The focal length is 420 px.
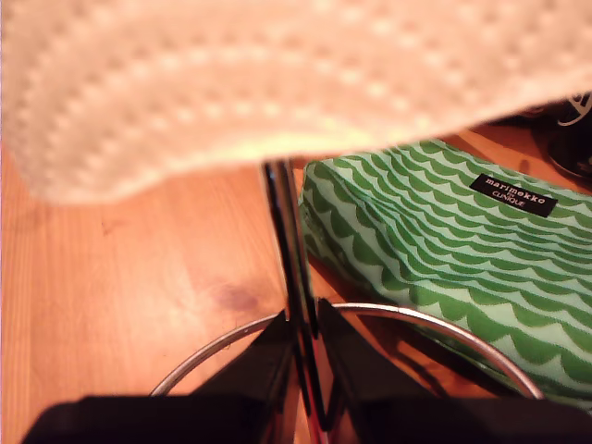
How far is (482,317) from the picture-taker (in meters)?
0.19

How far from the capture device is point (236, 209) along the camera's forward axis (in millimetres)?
324

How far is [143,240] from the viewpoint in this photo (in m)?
0.30

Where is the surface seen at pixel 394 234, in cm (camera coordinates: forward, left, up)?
(24.2, -5.3, -0.6)

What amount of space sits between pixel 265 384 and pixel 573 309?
0.16 m

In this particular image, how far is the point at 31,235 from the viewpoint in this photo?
31.3cm

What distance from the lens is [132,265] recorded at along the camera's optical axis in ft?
0.94

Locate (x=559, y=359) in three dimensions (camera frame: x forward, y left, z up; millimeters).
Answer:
(173, -106, -56)

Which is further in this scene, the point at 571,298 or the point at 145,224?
the point at 145,224

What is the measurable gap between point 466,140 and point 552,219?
0.437ft

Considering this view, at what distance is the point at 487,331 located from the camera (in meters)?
0.19

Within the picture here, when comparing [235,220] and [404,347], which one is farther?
[235,220]

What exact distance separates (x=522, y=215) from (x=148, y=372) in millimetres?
244

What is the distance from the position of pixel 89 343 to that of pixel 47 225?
0.13 m

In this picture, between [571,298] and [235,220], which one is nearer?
[571,298]

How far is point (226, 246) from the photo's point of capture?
11.65 inches

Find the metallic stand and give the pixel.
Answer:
(288, 241)

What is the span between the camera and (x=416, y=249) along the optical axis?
24.5cm
